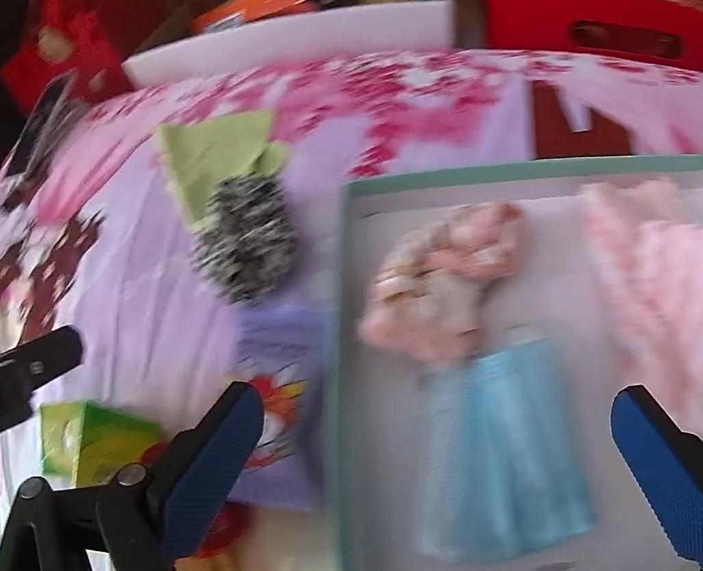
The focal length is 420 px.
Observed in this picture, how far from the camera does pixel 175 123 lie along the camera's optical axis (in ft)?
1.204

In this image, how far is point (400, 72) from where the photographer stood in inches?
13.03

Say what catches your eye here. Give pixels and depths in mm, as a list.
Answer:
- pink floral scrunchie (446, 280): 194 mm
- leopard scrunchie (248, 239): 227 mm
- red carton (603, 1): 312 mm
- teal-rimmed white box (685, 169): 198 mm
- fluffy pink cloth (678, 287): 149 mm
- light green cloth (214, 157): 323 mm

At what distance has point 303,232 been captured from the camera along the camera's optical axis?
26.3 centimetres

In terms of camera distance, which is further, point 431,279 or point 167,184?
point 167,184

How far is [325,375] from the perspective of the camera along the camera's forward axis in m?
0.200

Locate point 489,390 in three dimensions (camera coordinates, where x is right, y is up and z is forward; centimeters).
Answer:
(5.6, -4.4, 16.2)

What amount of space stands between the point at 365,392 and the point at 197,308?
4.79 inches

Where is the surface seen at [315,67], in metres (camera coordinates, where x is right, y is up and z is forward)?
(-0.043, 0.209, 0.369)

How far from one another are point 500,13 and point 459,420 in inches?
16.03

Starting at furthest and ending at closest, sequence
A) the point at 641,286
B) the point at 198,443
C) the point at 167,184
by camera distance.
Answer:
the point at 167,184
the point at 641,286
the point at 198,443

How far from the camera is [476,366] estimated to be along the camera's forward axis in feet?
0.594

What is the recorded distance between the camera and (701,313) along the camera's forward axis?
136mm

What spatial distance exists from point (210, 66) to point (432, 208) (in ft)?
1.151

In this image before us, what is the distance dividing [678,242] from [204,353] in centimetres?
25.9

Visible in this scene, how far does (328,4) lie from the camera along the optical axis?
0.360m

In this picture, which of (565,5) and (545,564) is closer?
(545,564)

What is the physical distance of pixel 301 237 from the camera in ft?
0.859
